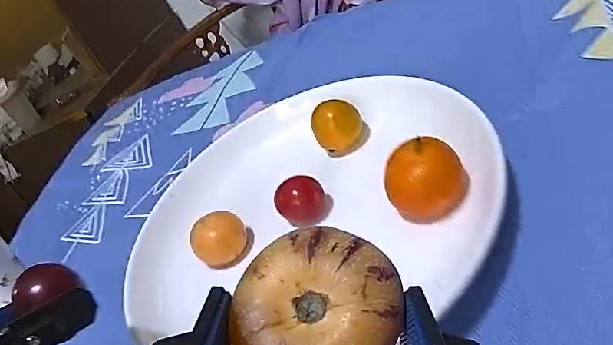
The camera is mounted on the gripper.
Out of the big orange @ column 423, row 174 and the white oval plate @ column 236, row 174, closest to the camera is the big orange.
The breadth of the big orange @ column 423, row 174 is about 0.045 m.
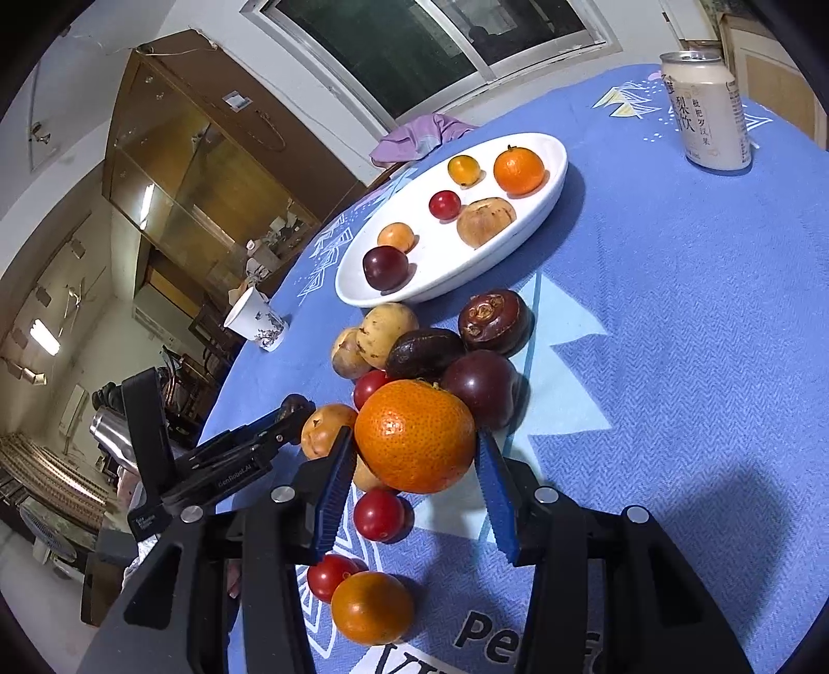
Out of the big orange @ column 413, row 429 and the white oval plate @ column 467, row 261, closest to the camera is the big orange.
